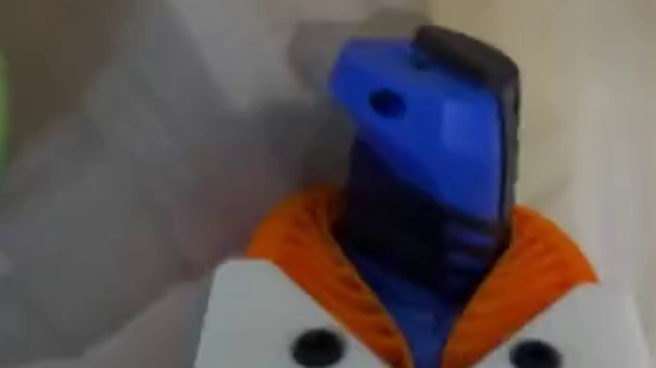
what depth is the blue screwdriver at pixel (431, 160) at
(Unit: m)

Estimated at 0.162 m.

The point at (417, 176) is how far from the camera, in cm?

Roughly 16.5 cm from the viewpoint.

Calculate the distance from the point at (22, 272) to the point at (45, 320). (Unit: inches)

Roughly 0.6 in in a straight line.

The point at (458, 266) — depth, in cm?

About 16.8 cm from the camera.

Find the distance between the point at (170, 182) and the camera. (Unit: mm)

The camera is 170 mm from the point at (170, 182).

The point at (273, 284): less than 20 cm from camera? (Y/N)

Y

